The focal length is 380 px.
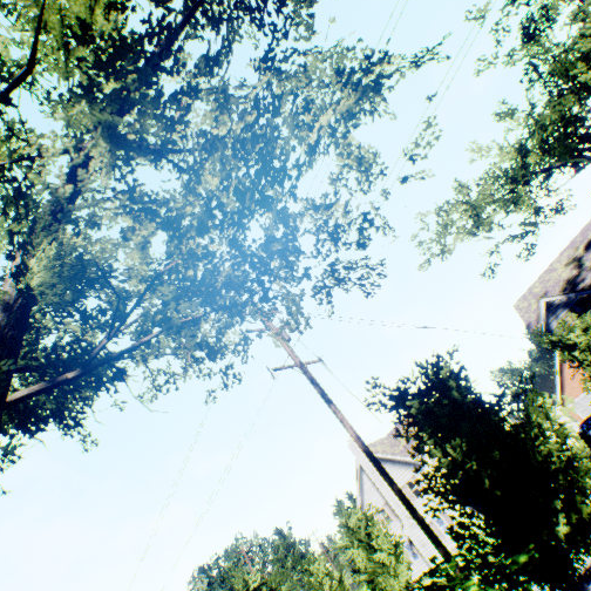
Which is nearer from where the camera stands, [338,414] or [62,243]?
[62,243]

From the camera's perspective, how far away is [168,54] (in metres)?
4.62

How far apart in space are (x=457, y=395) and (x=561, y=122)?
2280cm

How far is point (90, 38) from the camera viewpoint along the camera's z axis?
2.02 metres

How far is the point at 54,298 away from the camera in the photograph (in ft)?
11.5

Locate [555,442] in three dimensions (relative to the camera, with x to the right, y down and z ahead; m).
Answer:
(4.70, 2.69, 7.31)

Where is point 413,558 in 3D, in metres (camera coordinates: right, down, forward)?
(10.95, 25.07, 37.05)

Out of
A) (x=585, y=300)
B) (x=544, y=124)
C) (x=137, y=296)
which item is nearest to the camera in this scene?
(x=137, y=296)

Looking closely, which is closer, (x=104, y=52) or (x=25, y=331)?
(x=104, y=52)

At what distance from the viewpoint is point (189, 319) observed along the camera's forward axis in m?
7.08

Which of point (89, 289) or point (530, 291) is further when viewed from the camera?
point (530, 291)

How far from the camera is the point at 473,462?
283 inches

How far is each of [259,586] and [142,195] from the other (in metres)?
15.9

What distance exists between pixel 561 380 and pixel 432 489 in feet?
163

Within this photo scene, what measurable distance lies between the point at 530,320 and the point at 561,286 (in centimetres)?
361

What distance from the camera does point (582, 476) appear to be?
704 centimetres

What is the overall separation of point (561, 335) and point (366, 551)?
16501 mm

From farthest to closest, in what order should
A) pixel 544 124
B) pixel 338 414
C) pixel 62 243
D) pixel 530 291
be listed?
pixel 530 291, pixel 544 124, pixel 338 414, pixel 62 243

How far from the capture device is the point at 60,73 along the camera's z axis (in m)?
2.99

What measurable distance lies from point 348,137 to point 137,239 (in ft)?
20.8

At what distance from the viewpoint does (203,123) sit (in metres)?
8.18

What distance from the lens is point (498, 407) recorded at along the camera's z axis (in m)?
7.76

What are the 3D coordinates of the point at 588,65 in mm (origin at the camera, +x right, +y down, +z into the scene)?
(13163, -10507, 18103)
